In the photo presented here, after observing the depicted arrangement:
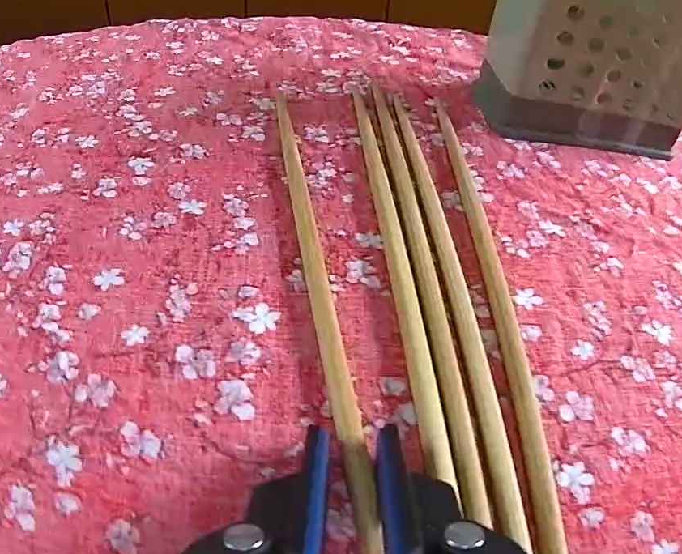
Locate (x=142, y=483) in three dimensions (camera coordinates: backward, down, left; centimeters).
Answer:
(-11.6, 5.3, 5.3)

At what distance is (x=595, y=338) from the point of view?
0.522ft

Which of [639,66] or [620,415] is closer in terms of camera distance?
[620,415]

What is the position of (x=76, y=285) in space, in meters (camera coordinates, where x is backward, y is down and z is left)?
(-0.156, 0.001, 0.092)

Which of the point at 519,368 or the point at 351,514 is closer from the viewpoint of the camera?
the point at 351,514

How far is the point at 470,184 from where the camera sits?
0.198 meters

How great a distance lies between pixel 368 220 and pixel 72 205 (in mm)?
121

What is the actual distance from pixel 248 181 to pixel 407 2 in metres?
1.251

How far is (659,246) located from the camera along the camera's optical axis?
19.6 centimetres

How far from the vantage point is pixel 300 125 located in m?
0.227

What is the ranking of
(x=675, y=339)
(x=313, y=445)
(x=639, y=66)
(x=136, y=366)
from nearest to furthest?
(x=313, y=445), (x=136, y=366), (x=675, y=339), (x=639, y=66)

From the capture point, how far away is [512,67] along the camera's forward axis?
219mm

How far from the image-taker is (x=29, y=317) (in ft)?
0.477

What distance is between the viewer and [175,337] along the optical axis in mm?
146

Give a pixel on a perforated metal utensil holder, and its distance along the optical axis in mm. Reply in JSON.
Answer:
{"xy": [612, 27], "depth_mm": 189}

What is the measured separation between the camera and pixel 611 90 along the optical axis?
0.218 metres

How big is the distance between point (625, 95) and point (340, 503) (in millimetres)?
239

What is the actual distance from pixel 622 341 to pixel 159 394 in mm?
156
